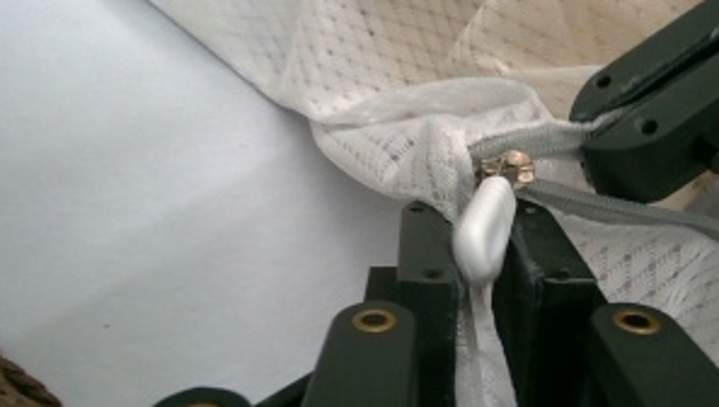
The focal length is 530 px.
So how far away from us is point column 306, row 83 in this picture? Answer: 19.1cm from the camera.
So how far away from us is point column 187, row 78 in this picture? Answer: 20.8cm from the camera.
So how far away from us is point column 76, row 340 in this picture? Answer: 14.9cm from the camera.
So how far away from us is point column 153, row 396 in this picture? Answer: 14.6cm from the camera.
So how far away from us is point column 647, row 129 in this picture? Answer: 8.3cm from the camera.
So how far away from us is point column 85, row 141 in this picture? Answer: 18.3cm from the camera.
